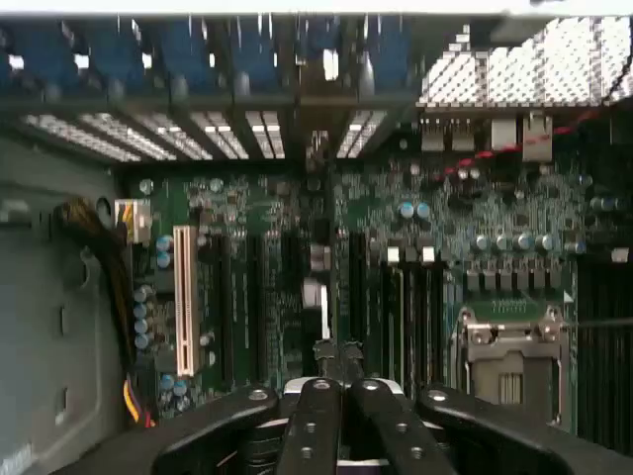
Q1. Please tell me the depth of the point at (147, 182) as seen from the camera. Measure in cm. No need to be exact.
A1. 23

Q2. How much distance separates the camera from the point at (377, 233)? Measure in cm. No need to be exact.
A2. 23

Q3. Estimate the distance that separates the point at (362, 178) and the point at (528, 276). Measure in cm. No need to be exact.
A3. 12

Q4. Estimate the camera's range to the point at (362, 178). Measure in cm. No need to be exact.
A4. 23

